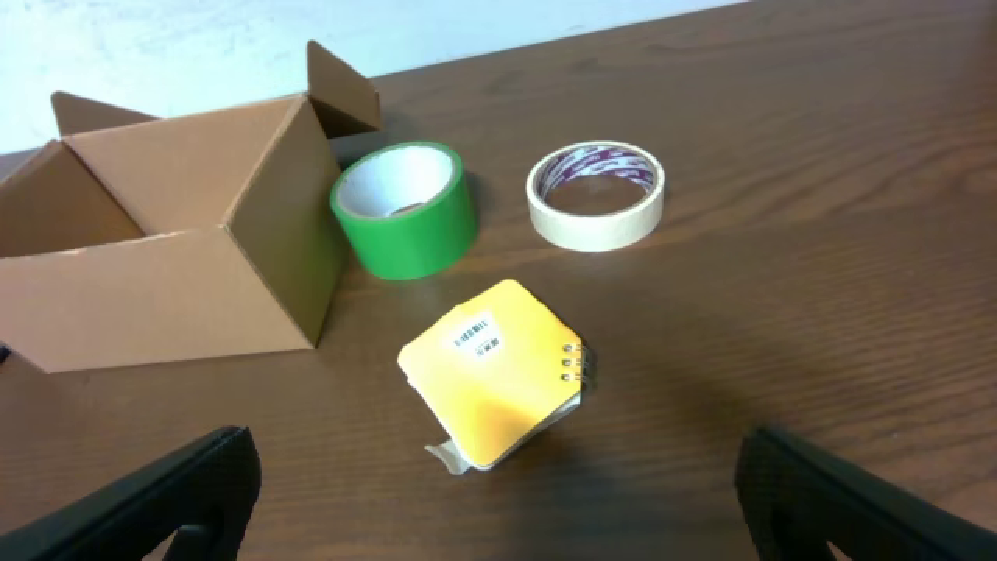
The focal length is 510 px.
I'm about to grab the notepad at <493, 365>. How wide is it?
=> Approximately 8.0 cm
